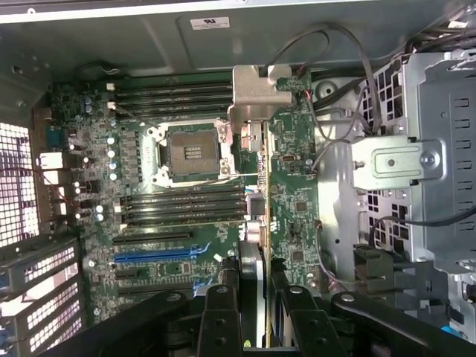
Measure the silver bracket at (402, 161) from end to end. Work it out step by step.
Actual size ≈ 8.4 cm
Edge pixels: (353, 165), (441, 159)
Size in the image = √((441 − 353)² + (165 − 159)²) = 88 px
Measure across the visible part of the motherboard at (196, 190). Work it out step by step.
Actual size ≈ 28.5 cm
Edge pixels: (70, 204), (315, 178)
Size in the image = √((315 − 70)² + (204 − 178)²) = 246 px
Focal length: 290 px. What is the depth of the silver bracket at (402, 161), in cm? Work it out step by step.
Distance from the camera = focal length × actual size / size in the image = 290 × 8.4 / 88 = 27.7 cm
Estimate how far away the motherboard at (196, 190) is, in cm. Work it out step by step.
Distance from the camera = focal length × actual size / size in the image = 290 × 28.5 / 246 = 33.6 cm
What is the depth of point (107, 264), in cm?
34.5
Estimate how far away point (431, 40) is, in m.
0.266
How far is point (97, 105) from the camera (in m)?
0.337
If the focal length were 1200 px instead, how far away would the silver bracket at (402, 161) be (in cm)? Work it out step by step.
Distance from the camera = focal length × actual size / size in the image = 1200 × 8.4 / 88 = 114.5 cm
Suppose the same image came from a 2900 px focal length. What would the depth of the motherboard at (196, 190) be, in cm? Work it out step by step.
Distance from the camera = focal length × actual size / size in the image = 2900 × 28.5 / 246 = 336.0 cm
